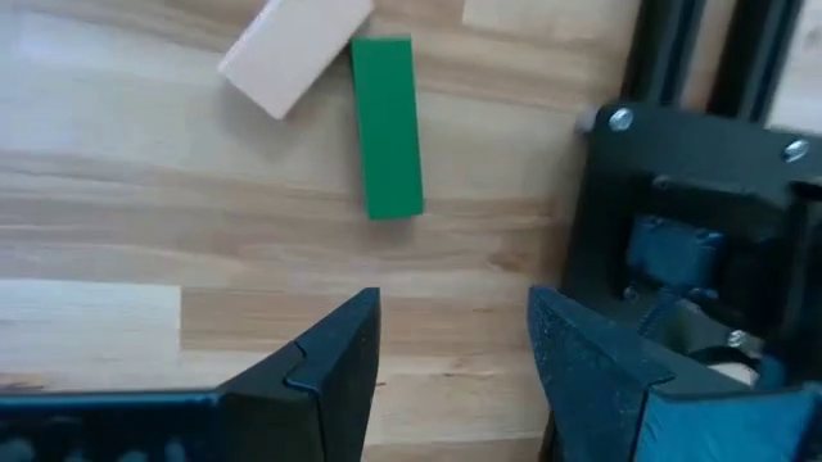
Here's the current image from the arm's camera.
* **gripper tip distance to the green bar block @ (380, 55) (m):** 0.115
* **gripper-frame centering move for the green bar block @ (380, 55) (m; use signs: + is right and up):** -0.026, 0.064
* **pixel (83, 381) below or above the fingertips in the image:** below
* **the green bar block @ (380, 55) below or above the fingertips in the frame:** above
